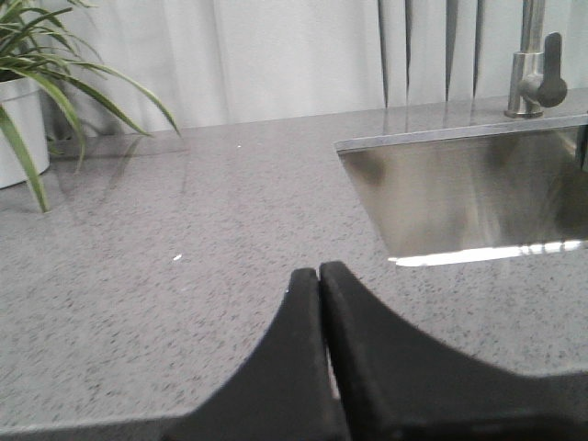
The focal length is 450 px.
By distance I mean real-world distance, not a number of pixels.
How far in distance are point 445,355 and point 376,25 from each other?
74.4 cm

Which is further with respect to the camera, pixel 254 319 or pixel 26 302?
pixel 26 302

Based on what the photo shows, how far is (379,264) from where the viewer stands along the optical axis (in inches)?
13.19

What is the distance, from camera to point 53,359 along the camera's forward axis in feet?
0.881

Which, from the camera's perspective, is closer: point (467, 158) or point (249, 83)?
point (467, 158)

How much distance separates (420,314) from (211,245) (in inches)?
7.11

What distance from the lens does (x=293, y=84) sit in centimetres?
76.8

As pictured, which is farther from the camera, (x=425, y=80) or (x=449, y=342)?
(x=425, y=80)

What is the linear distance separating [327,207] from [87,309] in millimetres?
225

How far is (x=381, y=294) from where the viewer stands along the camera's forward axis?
0.986 ft

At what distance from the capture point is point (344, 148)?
25.00 inches

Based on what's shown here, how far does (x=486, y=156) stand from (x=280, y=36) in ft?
1.203

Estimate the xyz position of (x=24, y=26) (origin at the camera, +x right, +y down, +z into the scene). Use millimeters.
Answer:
(-313, -212, 555)

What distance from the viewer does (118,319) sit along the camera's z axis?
0.299m

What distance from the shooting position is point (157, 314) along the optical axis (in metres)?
0.300

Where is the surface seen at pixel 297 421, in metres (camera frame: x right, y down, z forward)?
(0.002, 0.025, 0.051)

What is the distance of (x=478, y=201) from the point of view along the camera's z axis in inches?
24.92
